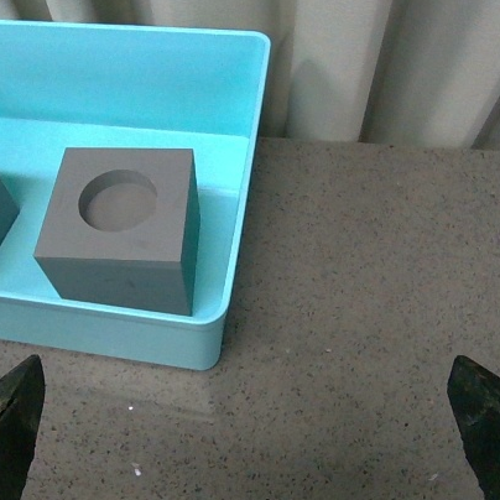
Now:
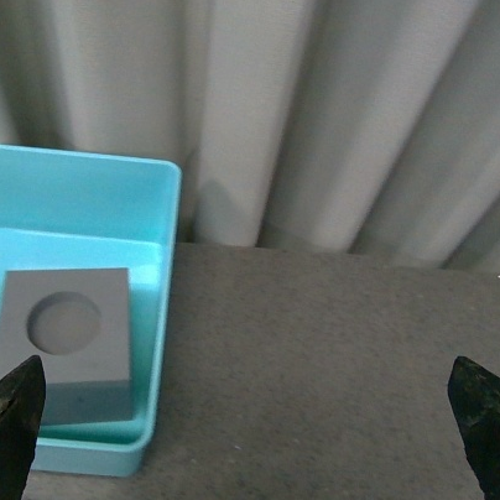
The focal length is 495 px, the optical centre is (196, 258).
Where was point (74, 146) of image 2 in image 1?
[154, 24]
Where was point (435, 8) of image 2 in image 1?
out of view
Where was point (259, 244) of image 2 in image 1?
[362, 139]
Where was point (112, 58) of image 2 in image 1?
out of view
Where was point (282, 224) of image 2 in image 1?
[390, 118]
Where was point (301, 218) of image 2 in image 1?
[413, 108]
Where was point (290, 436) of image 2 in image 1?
[390, 342]
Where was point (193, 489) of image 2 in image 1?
[276, 389]
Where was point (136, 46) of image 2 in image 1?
out of view
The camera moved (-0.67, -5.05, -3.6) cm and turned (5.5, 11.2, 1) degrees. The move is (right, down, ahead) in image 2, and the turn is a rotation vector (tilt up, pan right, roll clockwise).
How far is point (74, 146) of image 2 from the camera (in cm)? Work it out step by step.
Same point in image 1: (154, 24)
Lens distortion: small
With the camera's turn undone = (154, 24) rotated by (-5.5, -11.2, -1) degrees = (54, 74)
Shift in y = 74 − 146 = -72 px
Pixels from centre = 74 − 258 = -184 px
Depth = (focal length × move down − pixels from centre × move ahead) / shift = (495 × (-5.05) − (-184) × (-3.6)) / (-72) = (-2499.75 − 662.4) / (-72) = -3162.15 / (-72) = 43.9 cm
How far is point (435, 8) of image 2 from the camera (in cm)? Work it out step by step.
Same point in image 1: out of view, so can't triangulate
Depth ≈ 31.8 cm
